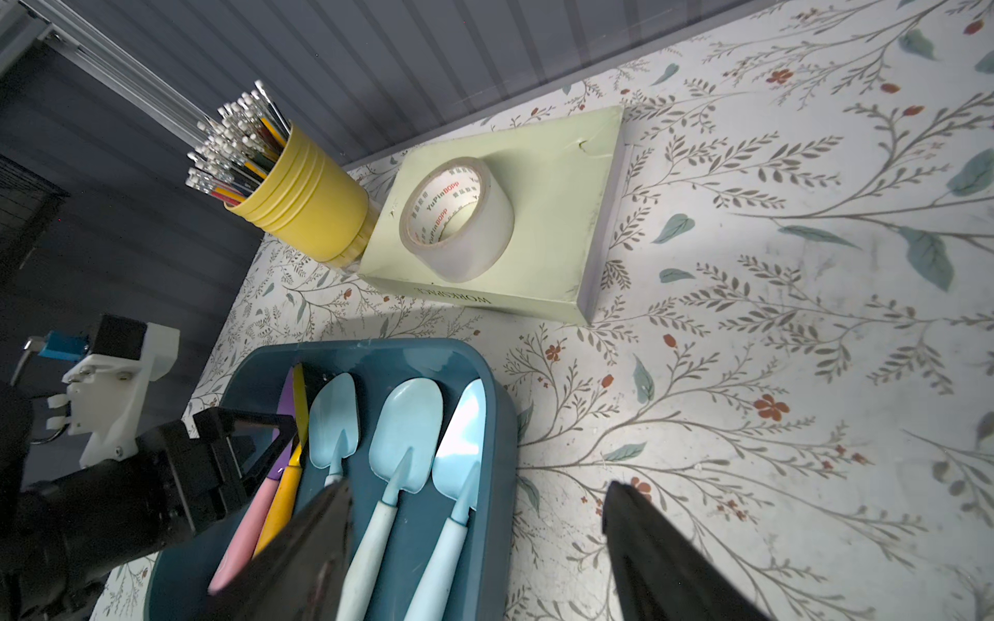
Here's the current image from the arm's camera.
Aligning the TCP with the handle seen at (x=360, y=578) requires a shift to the left.
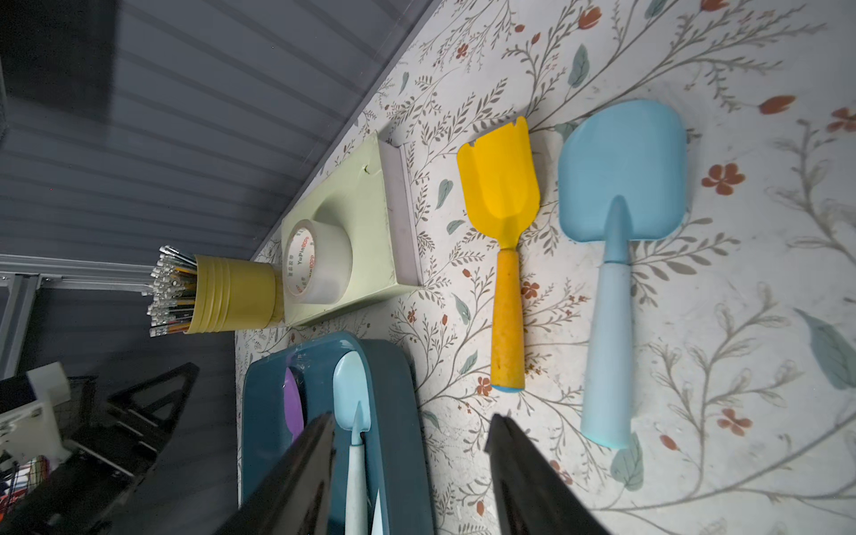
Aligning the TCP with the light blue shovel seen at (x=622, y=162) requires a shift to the right.
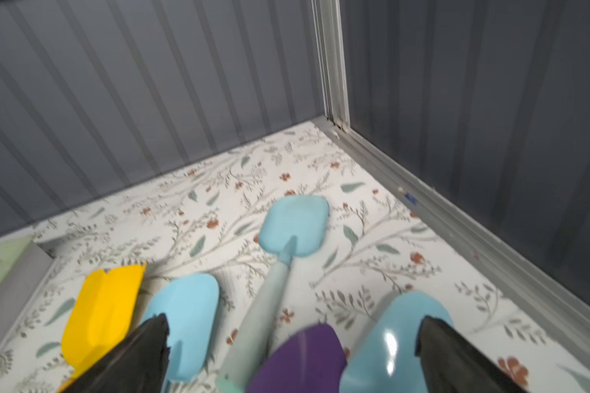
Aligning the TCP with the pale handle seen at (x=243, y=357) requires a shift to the left.
